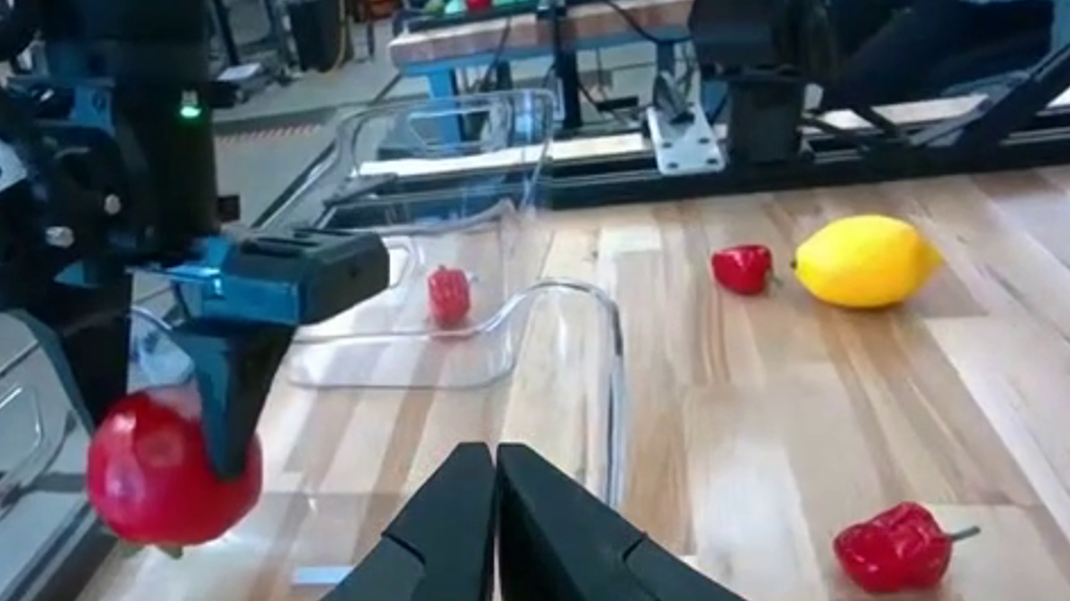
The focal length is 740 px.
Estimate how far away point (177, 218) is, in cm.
24.4
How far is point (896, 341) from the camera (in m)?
0.386
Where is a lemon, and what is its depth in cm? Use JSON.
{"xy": [867, 259], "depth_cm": 39.4}
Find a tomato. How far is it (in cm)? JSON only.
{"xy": [162, 497], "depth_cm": 27.8}
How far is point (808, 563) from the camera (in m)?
0.281
